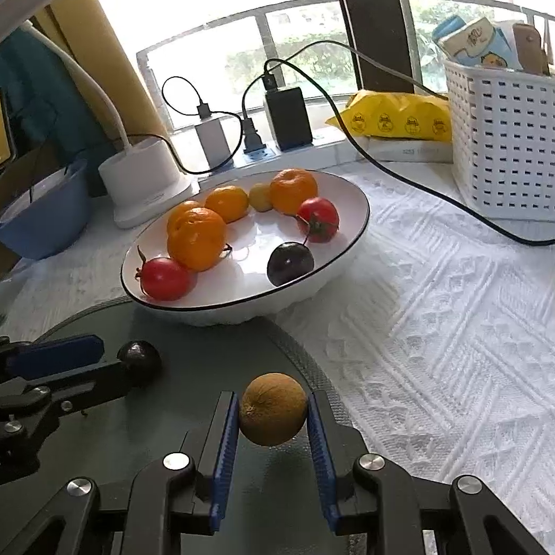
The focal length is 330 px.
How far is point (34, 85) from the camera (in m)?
0.33
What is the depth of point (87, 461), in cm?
14.7
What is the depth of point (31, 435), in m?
0.09
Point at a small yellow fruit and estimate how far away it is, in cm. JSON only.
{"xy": [271, 416], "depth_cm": 11.0}
